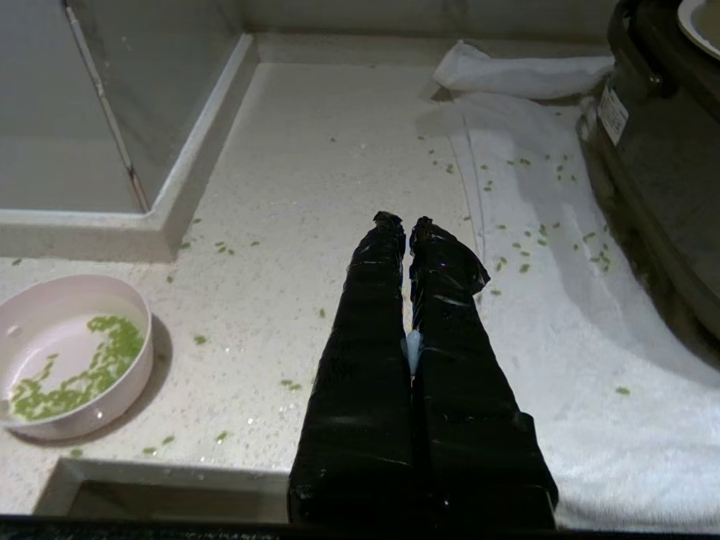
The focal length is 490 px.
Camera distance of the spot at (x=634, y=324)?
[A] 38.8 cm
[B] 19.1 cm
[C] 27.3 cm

A

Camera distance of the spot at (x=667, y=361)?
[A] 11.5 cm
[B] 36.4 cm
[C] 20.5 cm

B

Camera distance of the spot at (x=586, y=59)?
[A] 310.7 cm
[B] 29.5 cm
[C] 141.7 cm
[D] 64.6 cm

D

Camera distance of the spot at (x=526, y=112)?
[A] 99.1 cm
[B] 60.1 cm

B

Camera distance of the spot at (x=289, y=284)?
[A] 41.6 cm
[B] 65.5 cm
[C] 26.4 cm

A

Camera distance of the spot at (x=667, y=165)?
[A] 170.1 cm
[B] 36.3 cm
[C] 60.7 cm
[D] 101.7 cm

B

